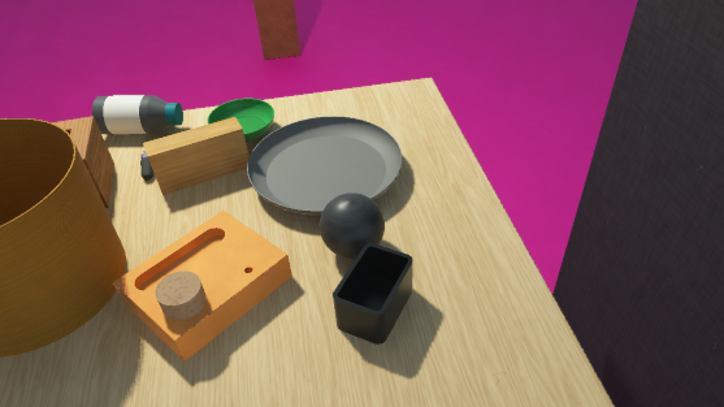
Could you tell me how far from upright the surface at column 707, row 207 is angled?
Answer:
0 degrees
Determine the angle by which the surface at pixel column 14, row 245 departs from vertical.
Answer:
1 degree
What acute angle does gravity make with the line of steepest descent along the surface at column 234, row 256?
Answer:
90 degrees
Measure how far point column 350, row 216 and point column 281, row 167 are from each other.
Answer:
7 inches
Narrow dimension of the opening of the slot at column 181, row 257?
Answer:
1 inch
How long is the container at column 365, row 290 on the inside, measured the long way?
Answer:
3 inches
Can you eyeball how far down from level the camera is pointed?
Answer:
42 degrees
